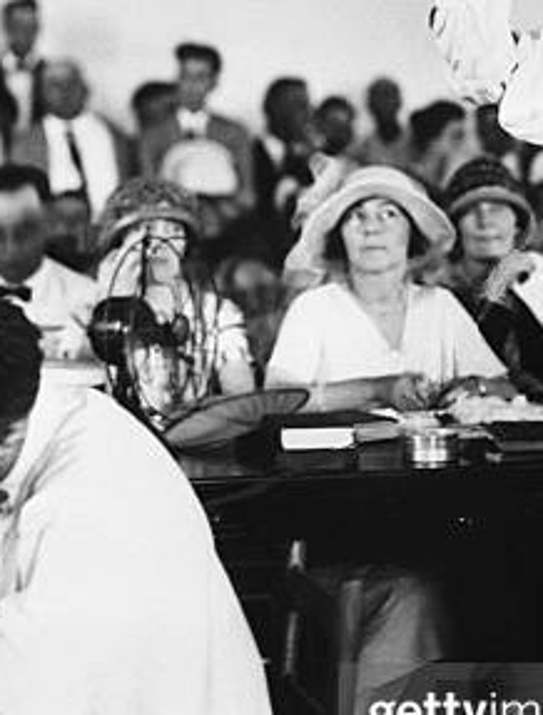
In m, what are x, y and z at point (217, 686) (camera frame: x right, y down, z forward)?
(-0.07, 0.42, 2.17)

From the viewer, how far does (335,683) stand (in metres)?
2.01

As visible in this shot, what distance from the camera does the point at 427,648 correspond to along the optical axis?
257 centimetres

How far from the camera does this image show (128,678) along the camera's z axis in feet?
7.01

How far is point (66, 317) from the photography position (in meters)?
3.23

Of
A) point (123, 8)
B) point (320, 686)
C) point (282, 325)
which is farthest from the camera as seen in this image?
point (282, 325)

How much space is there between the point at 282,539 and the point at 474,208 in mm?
1256

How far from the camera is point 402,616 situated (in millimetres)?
2622

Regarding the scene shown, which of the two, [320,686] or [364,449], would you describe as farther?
[364,449]

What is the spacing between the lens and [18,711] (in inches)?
80.6

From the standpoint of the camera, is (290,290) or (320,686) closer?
(320,686)

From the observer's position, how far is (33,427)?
84.6 inches

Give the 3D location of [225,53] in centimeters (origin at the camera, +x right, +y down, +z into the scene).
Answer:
(-8, -51, 292)

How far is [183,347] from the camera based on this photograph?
308 centimetres

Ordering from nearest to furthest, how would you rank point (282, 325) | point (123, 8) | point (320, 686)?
point (320, 686), point (123, 8), point (282, 325)

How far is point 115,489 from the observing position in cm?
215

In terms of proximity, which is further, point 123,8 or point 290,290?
point 290,290

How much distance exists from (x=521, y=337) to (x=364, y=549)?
29.9 inches

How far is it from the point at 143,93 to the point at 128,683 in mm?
1294

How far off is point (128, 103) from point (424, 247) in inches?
32.8

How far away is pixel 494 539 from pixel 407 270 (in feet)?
3.41

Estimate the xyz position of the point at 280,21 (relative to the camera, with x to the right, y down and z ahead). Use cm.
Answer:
(2, -54, 283)

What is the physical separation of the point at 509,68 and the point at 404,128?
897mm
